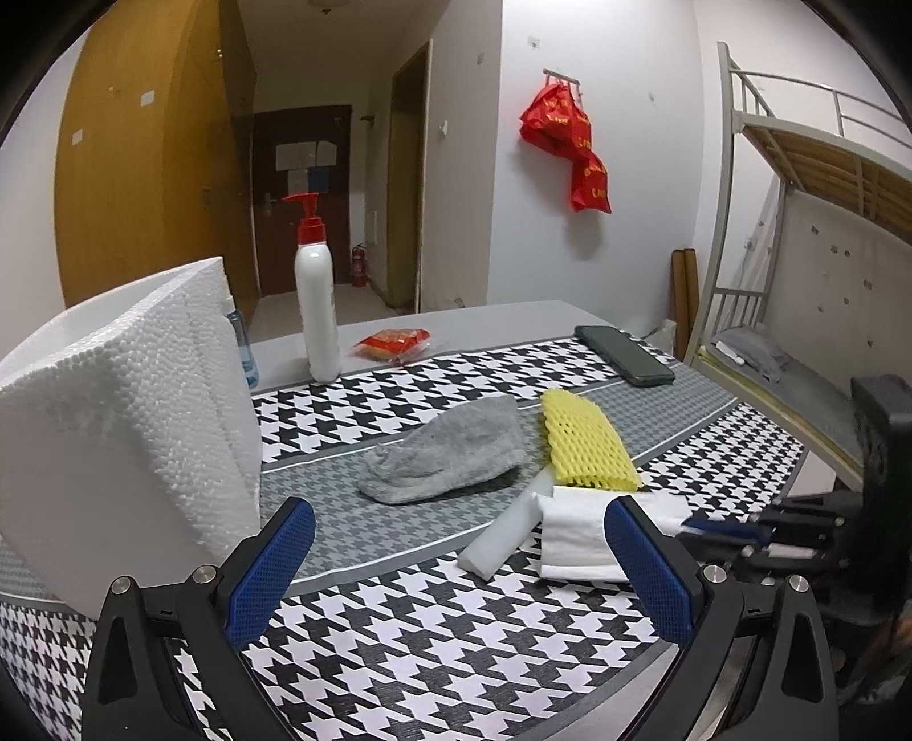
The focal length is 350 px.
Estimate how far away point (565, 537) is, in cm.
17.8
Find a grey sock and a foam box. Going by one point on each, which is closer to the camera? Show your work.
Grey sock: at (473, 443), depth ≈ 26.3 cm
Foam box: at (163, 474), depth ≈ 8.9 cm
Comparison: 8.9 < 26.3
Closer: foam box
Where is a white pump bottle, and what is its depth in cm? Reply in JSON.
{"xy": [314, 258], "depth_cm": 29.9}
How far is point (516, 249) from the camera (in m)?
1.377
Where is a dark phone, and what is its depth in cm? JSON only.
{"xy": [634, 363], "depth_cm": 40.7}
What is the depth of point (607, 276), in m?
1.664
